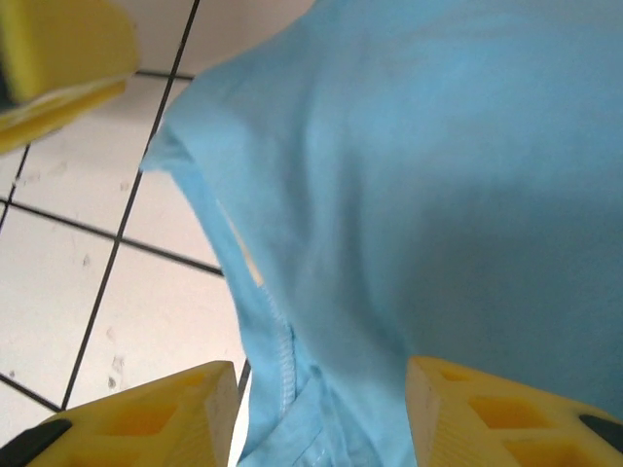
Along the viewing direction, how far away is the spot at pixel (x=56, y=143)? 0.245 metres
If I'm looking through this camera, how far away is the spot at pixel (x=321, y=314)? 0.147 metres
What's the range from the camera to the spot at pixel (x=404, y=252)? 0.142 metres
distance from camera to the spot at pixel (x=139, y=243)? 0.212 metres
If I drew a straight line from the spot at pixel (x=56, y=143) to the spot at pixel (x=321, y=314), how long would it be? 0.215 metres
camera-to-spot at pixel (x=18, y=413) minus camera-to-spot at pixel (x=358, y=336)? 0.075 metres
